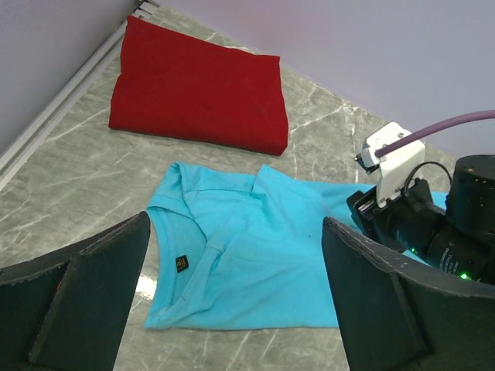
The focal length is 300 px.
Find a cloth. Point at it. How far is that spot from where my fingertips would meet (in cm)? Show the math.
Where the fingertips would meet: at (234, 223), depth ≈ 14.9 cm
Cloth: at (246, 231), depth ≈ 42.4 cm
Ahead = object depth - fingertip depth = 42.4 - 14.9 = 27.5 cm
Right of the fingertips ≈ 0.6 cm
Down from the fingertips ≈ 4.4 cm
Distance = sqrt(ahead^2 + right^2 + down^2) = sqrt(27.5^2 + 0.6^2 + 4.4^2) = 27.9 cm
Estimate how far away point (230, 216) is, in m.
0.427
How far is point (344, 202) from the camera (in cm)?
50.7
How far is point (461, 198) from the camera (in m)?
0.248
